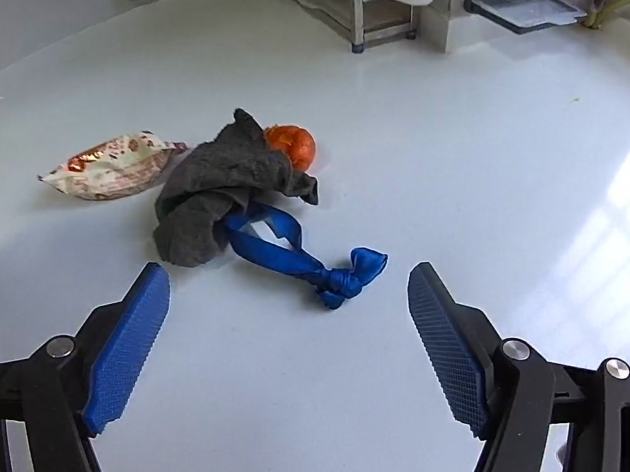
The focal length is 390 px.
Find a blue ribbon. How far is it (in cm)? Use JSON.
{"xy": [336, 287], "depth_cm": 19.5}
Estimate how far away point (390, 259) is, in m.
0.216
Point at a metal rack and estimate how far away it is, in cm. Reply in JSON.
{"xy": [365, 22], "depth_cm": 36.8}
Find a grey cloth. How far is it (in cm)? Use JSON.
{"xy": [215, 182], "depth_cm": 21.9}
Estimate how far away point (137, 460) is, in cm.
14.7
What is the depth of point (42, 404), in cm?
5.3
